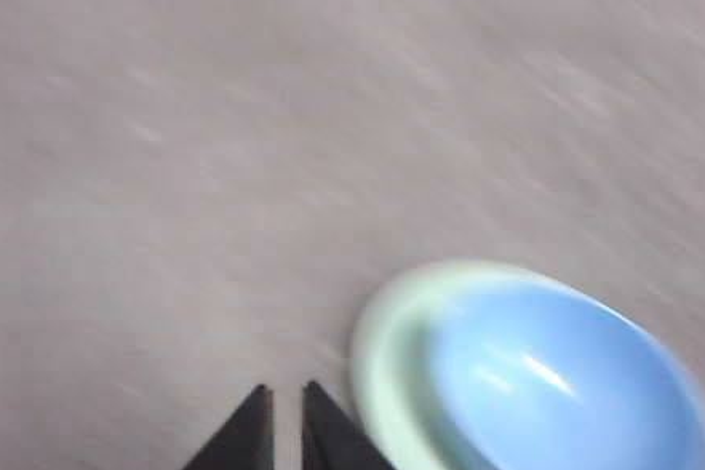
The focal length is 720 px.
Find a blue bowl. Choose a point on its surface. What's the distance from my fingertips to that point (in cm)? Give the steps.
Where the fingertips would meet: at (294, 405), depth: about 12.3 cm
Blue bowl: at (573, 418), depth: about 41.2 cm
Ahead = object depth - fingertip depth = 41.2 - 12.3 = 28.9 cm
Right of the fingertips: about 15.9 cm
Down from the fingertips: about 7.6 cm
Total distance = sqrt(ahead^2 + right^2 + down^2) = sqrt(28.9^2 + 15.9^2 + 7.6^2) = 33.8 cm
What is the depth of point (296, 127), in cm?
59.1
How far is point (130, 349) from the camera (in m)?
0.411
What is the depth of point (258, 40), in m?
0.677
